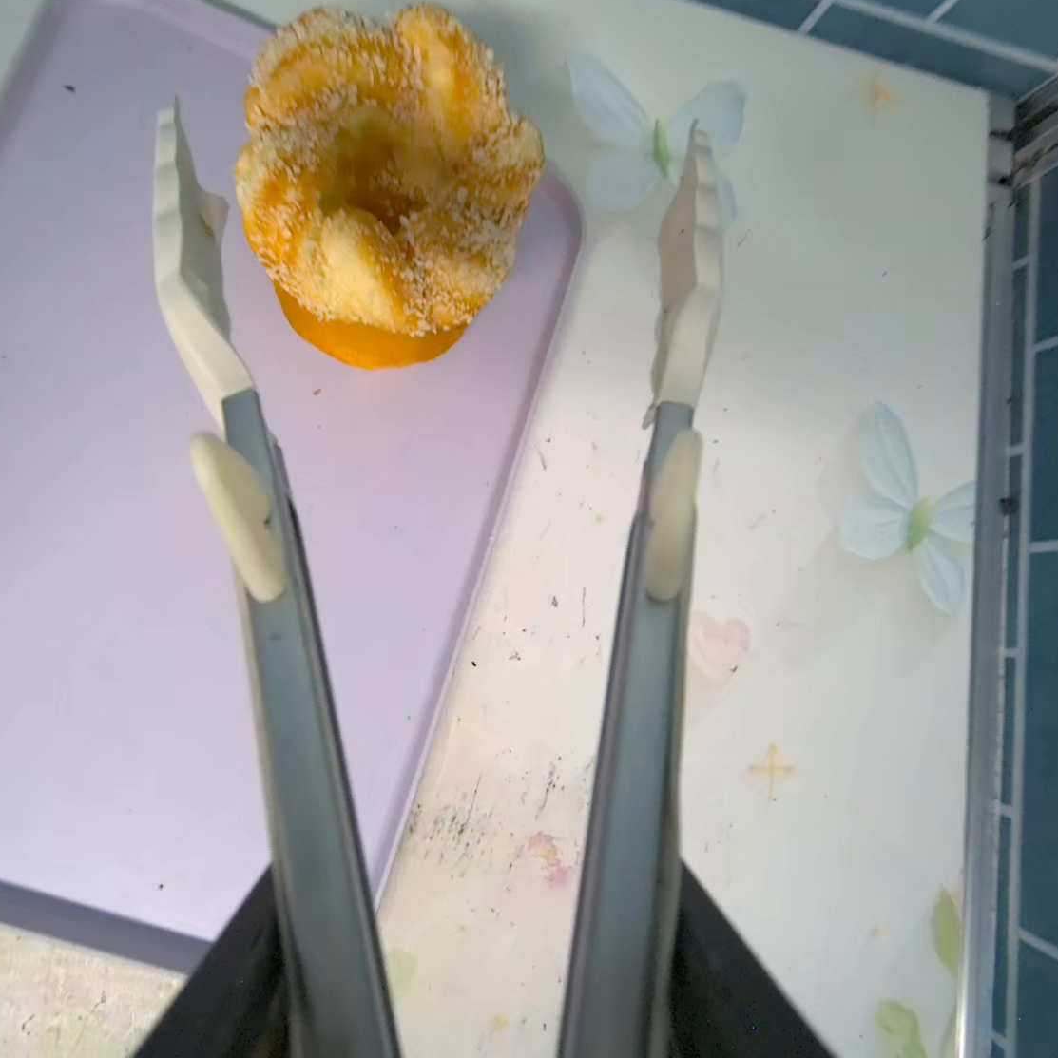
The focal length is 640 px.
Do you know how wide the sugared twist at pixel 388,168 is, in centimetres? 11.3 centimetres.
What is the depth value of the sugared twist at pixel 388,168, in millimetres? 258 millimetres.
